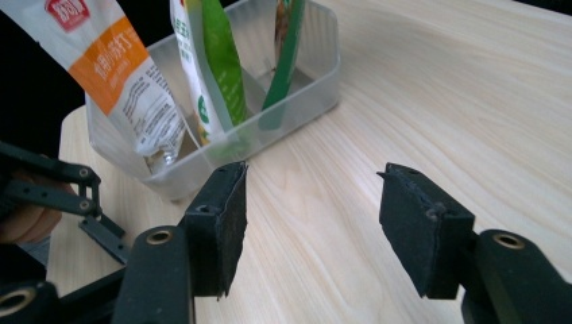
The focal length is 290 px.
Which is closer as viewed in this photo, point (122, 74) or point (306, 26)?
point (122, 74)

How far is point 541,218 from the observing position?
0.662 ft

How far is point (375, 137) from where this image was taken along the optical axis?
0.284 m

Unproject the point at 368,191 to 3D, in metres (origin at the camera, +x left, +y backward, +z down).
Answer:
(-0.071, -0.250, 0.025)

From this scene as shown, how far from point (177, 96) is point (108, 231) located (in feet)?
0.707

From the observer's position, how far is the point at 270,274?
22.6cm

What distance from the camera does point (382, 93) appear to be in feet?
1.046

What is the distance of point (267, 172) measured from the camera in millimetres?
292

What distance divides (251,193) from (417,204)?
0.214 metres

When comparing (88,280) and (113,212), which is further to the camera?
(113,212)

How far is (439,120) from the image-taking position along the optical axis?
0.909 feet

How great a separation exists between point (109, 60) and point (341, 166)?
21.8 cm

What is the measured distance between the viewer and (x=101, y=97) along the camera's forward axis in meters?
0.210

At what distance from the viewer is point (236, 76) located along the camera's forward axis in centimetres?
28.2

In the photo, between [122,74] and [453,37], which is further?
[453,37]

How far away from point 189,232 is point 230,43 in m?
0.240

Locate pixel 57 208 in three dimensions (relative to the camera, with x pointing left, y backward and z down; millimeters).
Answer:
(145, -185, 30)

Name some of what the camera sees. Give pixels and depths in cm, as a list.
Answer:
- frosted plastic bin (306, 92): 28.1 cm
